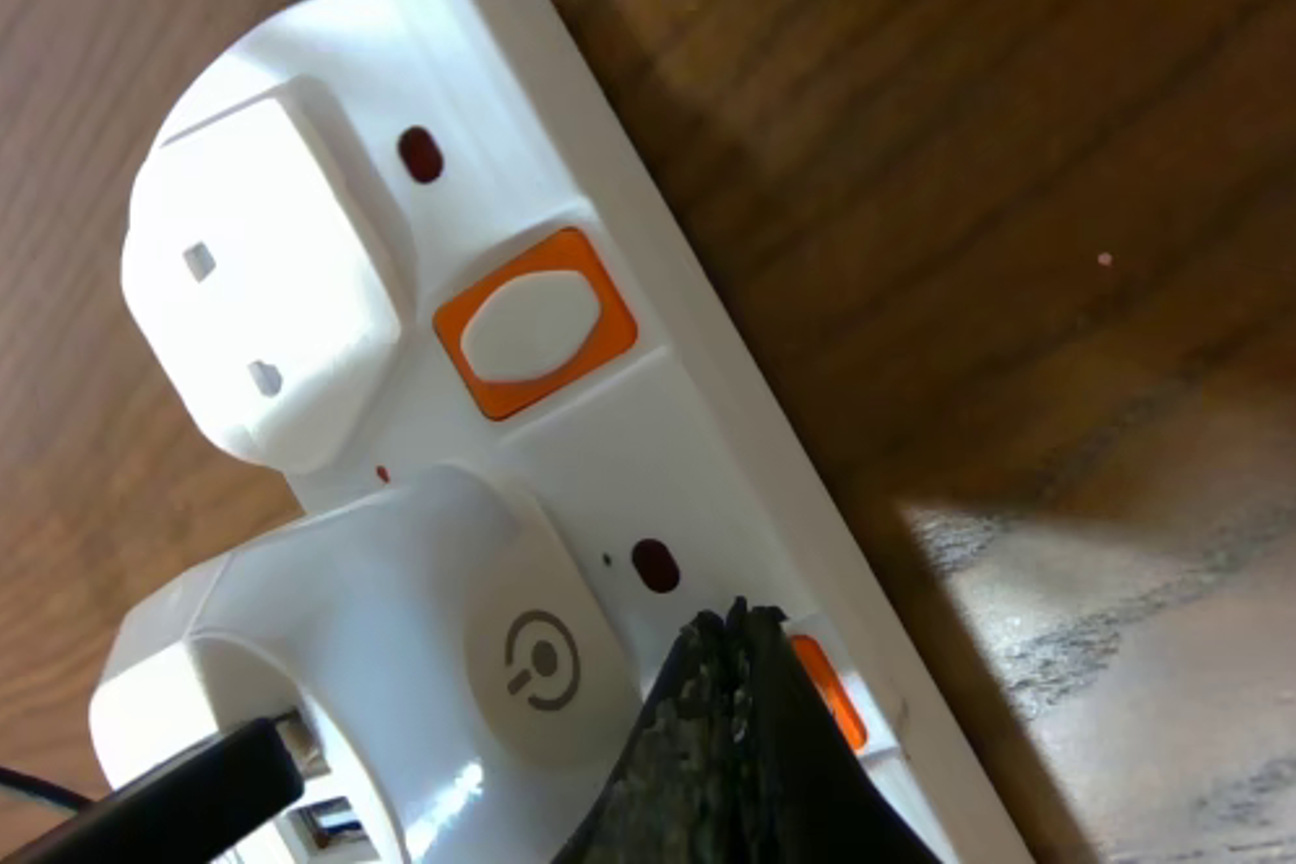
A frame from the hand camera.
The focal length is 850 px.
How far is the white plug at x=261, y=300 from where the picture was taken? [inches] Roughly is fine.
4 inches
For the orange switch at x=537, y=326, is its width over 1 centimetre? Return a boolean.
true
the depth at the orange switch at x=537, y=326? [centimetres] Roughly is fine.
10 centimetres
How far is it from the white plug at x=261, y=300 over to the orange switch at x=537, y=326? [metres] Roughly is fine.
0.04 metres
